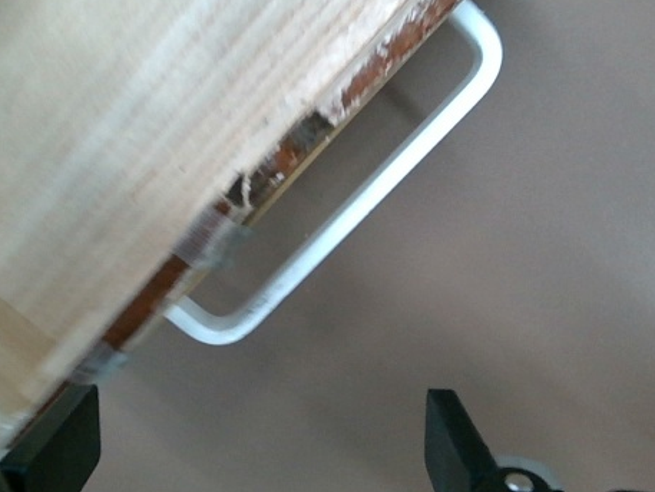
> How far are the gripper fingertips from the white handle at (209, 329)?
7.0 cm
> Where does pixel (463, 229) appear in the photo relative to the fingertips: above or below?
above
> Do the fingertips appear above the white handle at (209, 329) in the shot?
no
